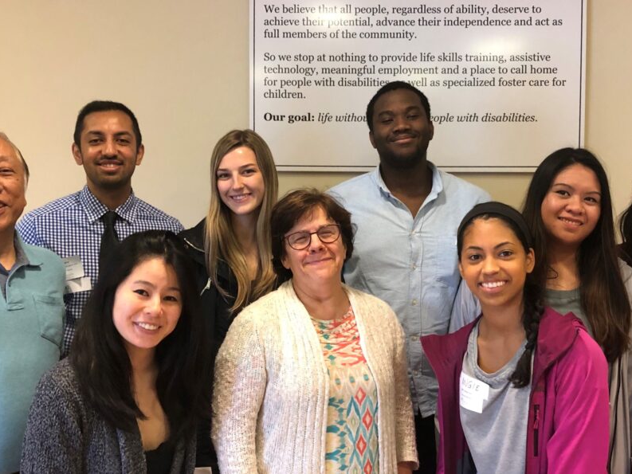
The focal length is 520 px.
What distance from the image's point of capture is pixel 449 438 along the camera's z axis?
66.2 inches

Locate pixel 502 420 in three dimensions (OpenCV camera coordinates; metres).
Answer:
(0.56, 0.55, 1.54)

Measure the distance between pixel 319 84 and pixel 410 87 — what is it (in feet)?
2.08

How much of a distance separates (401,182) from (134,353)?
1.35 metres

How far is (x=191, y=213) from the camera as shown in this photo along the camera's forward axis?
296 cm

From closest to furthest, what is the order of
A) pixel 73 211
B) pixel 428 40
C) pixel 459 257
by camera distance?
pixel 459 257, pixel 73 211, pixel 428 40

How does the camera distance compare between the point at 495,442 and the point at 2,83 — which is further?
the point at 2,83

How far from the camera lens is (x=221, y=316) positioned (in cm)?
195

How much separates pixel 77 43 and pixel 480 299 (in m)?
2.55

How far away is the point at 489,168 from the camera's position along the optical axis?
2.79m

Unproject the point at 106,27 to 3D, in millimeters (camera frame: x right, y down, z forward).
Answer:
(-1139, -1141, 2878)

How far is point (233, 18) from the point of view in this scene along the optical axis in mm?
2848

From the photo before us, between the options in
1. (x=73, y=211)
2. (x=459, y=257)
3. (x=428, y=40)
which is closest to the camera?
(x=459, y=257)

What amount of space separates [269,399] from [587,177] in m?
1.30

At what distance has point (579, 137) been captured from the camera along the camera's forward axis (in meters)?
2.76

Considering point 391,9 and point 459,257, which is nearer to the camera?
point 459,257

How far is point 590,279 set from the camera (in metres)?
1.77

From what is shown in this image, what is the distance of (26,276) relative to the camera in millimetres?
1733

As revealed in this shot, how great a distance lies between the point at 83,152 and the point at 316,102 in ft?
3.91

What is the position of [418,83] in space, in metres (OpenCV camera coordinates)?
(0.55, -0.83, 2.79)

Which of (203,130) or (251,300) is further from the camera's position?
(203,130)

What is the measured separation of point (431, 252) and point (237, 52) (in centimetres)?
156

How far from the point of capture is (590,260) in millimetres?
1801
